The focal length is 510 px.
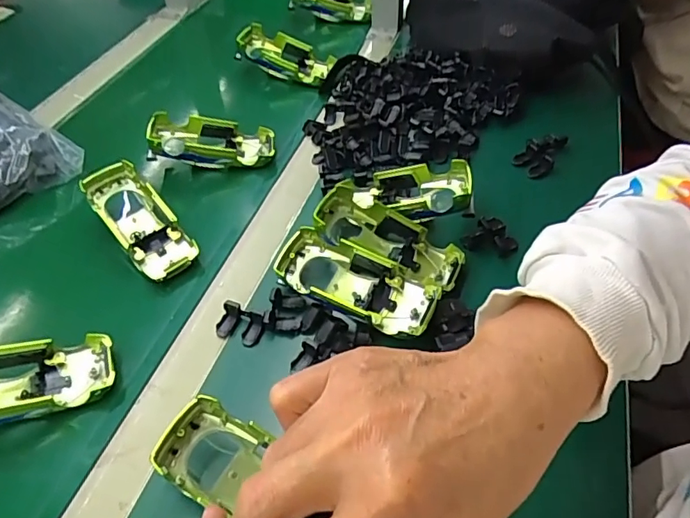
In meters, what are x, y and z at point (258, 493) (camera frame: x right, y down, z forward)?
(-0.031, 0.085, 0.183)

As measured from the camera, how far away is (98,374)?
39.7 cm

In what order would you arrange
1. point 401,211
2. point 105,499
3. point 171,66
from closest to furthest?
point 105,499
point 401,211
point 171,66

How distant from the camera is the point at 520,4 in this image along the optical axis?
643 mm

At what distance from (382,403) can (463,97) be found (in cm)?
47.9

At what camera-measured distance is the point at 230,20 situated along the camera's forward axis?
106.7 cm

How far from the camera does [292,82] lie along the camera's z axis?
0.675 m

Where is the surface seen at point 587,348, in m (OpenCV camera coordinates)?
(0.106, 0.039, 0.221)

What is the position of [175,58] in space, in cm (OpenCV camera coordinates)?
(-34.7, -41.0, 103.4)

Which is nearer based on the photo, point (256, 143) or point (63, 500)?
point (63, 500)

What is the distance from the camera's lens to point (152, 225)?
0.499 metres

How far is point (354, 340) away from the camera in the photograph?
1.300ft

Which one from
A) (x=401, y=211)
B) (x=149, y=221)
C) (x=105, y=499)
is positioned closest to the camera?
(x=105, y=499)

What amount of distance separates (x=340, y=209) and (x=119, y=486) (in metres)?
0.276

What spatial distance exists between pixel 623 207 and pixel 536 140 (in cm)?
28.9

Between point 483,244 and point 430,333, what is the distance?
0.108 meters

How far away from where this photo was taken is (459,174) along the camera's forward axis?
0.475 metres

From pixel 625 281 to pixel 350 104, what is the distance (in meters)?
0.432

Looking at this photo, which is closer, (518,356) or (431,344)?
(518,356)

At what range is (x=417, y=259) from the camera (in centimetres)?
45.4

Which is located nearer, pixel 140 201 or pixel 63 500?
pixel 63 500

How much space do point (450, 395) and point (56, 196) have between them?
0.519 metres

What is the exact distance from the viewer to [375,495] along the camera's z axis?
0.171 meters
